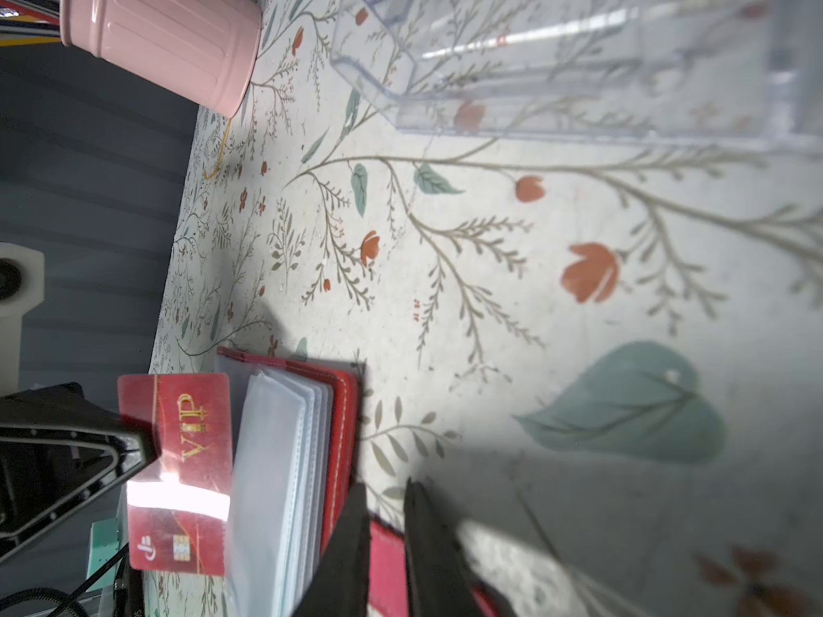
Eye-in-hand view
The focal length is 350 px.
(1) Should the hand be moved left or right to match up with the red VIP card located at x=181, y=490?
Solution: left
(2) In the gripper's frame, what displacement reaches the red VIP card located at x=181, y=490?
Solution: left 9.2 cm; down 4.6 cm; forward 3.9 cm
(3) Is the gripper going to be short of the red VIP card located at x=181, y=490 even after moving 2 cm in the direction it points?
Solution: yes
